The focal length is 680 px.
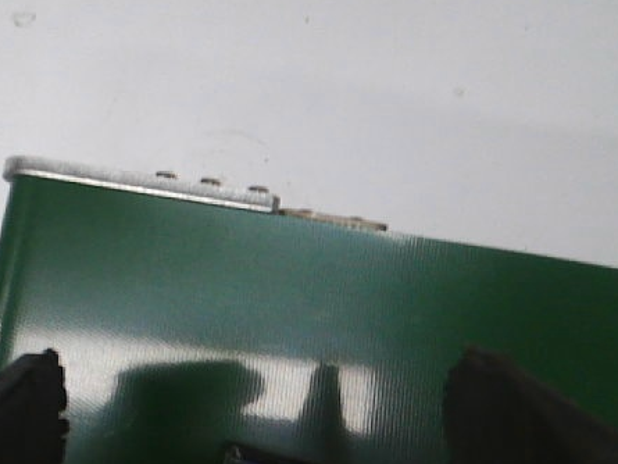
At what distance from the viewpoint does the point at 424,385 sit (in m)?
0.195

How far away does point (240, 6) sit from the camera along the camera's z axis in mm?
288

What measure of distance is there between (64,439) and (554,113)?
24.5cm

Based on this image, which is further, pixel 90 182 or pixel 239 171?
pixel 239 171

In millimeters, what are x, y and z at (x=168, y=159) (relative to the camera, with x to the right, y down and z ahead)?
(-56, -29, 270)

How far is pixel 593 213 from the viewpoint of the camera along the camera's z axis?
289mm

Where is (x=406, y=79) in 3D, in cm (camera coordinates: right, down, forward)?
(4.1, -6.4, 29.1)

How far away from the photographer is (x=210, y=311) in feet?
0.626

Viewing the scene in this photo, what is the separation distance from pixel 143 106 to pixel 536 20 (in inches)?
6.81

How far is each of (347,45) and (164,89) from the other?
8.0cm

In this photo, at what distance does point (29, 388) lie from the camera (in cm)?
10.6

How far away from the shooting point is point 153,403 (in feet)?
0.603

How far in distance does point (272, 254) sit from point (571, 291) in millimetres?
88

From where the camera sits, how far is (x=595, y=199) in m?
0.290

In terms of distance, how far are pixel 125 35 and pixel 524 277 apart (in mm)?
183

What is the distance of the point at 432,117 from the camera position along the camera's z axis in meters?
0.289

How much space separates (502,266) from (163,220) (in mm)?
100

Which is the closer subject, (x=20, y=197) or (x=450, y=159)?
(x=20, y=197)

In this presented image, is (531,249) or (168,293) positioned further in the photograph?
(531,249)

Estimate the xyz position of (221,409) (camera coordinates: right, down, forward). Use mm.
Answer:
(-24, 49, 186)

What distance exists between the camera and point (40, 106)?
266 mm
